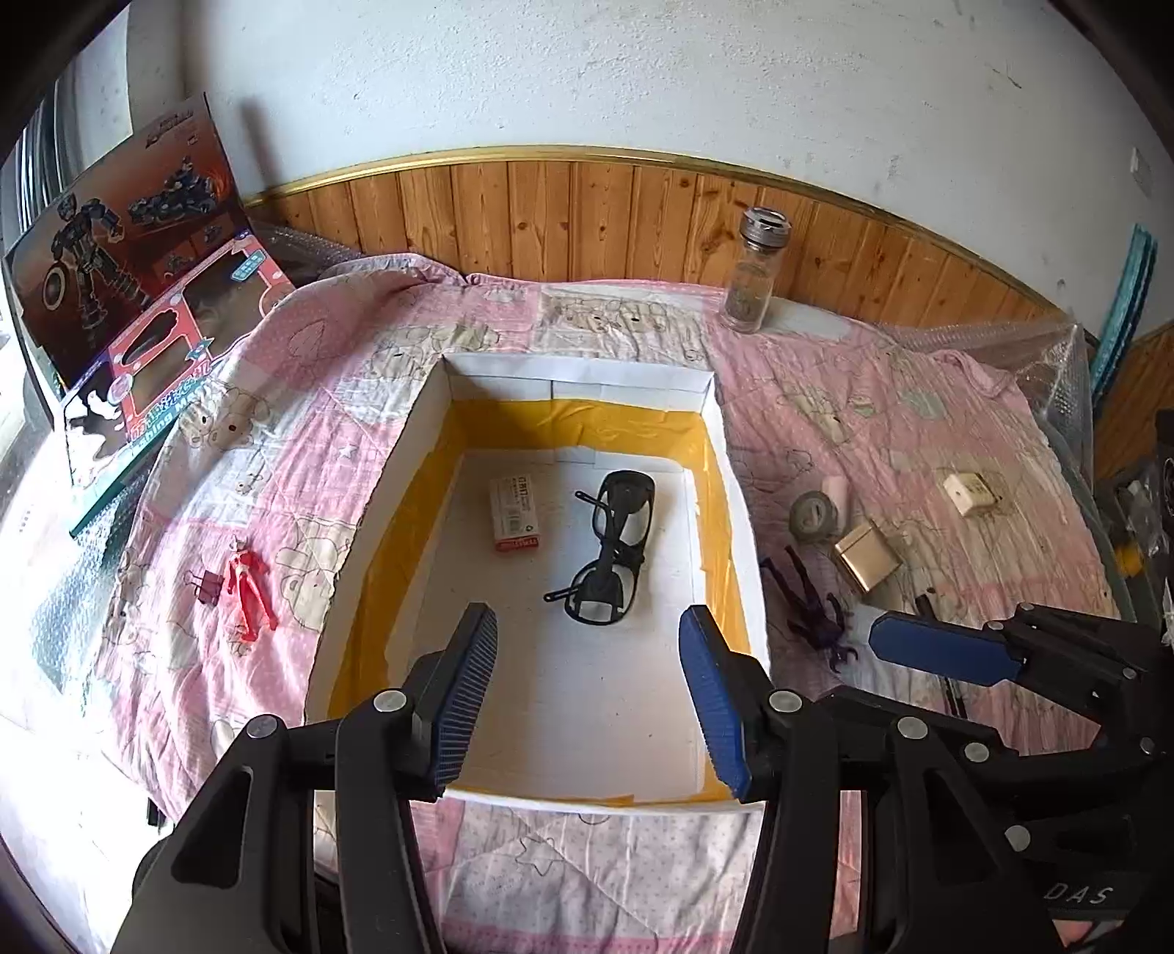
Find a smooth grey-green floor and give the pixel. Not in the image
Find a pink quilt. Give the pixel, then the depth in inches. column 881, row 397, 21.3 inches
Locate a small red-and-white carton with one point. column 516, row 511
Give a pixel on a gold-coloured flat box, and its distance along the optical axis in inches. column 870, row 557, 12.9 inches
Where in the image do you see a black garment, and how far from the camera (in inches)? Black garment not visible
